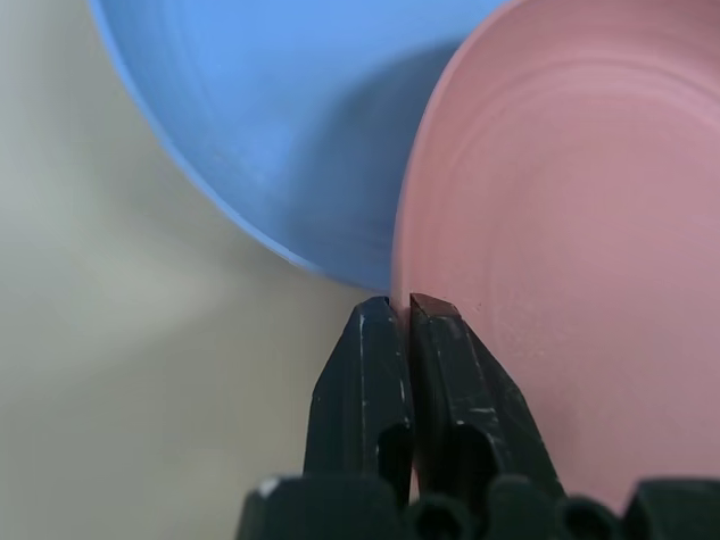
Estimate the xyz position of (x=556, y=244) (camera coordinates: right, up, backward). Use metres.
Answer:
(0.058, 0.007, -0.133)

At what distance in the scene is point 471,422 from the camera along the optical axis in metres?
0.063

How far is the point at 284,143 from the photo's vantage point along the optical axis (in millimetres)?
142

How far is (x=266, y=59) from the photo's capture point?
146mm

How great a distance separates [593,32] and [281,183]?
0.111 metres

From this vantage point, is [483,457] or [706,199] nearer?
[483,457]

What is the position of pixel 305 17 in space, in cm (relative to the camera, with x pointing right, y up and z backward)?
(-1.8, 8.6, -15.1)

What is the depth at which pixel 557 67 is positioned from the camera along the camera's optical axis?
0.142 metres

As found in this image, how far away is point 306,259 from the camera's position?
12.2 centimetres

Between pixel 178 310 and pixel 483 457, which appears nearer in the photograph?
pixel 483 457

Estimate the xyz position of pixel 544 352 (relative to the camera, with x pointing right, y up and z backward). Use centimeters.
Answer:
(5.1, -2.3, -12.3)

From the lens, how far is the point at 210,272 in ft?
0.435

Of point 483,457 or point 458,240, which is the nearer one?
point 483,457

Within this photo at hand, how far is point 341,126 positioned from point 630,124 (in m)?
0.099

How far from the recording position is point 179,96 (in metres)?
0.135

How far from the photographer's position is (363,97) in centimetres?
15.1

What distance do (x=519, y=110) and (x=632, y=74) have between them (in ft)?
0.168

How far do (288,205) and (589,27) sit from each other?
0.111 metres

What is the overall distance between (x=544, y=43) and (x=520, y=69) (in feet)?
0.040

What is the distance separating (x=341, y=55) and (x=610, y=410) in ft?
0.456

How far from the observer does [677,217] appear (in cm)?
15.0
